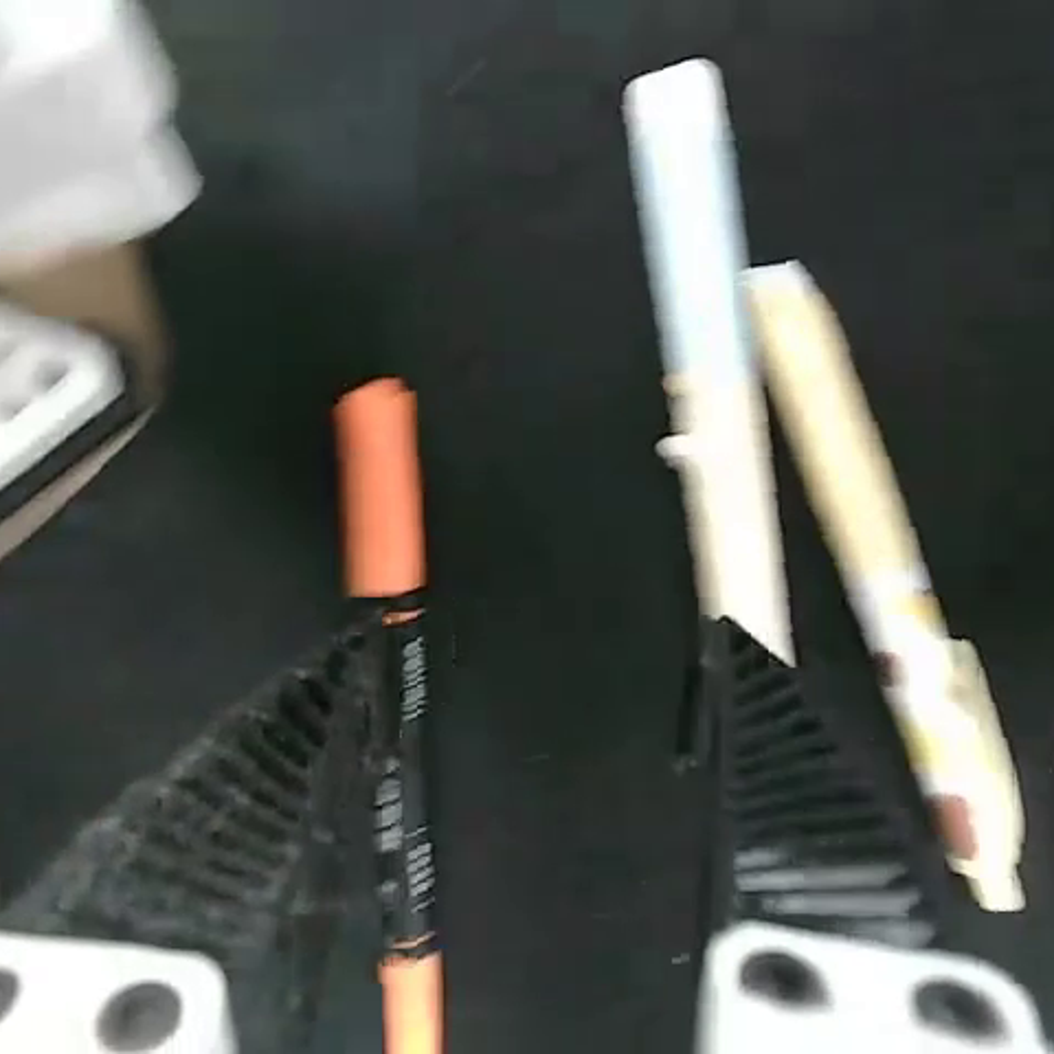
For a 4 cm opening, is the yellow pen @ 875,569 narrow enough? Yes
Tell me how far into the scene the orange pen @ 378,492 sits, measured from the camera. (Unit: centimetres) 19.6 cm or so.
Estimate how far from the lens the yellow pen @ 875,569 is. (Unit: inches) That's 8.3 in.
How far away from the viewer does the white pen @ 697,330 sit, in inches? 8.3 in.
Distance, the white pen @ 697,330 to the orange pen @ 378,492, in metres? roughly 0.077 m
